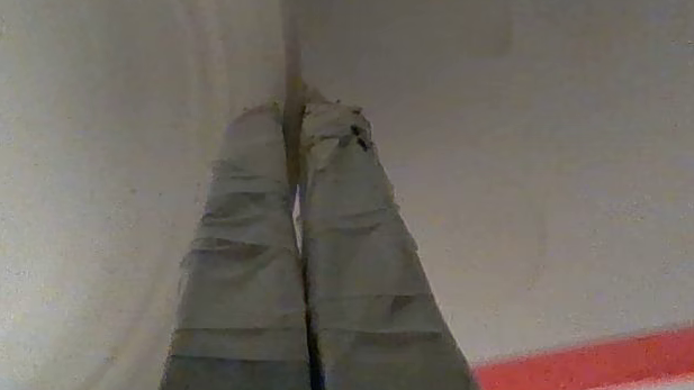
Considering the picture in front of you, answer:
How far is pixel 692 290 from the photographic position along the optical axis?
0.548 feet

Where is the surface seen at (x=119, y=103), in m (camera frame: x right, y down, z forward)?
(-0.049, -0.020, 0.151)

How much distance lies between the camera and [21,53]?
149 millimetres

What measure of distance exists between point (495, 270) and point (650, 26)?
0.210ft

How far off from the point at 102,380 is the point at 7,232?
1.53 inches

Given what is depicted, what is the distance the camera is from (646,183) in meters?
0.17

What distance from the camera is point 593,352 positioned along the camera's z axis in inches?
6.43

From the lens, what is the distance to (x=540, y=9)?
0.17 metres

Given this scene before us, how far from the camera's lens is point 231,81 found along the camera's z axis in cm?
14.6

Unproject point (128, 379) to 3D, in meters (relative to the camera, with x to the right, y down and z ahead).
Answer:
(-0.047, 0.039, 0.151)

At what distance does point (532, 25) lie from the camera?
16.7cm

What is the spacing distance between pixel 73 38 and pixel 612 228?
123 mm

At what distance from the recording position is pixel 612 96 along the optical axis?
0.17 m

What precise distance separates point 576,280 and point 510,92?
0.04 meters

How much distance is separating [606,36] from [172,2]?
95mm

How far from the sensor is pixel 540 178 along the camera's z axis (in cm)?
16.5

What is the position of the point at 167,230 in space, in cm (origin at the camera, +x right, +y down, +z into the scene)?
(-3.9, 0.8, 15.2)

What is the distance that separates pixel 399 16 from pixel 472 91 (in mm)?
23
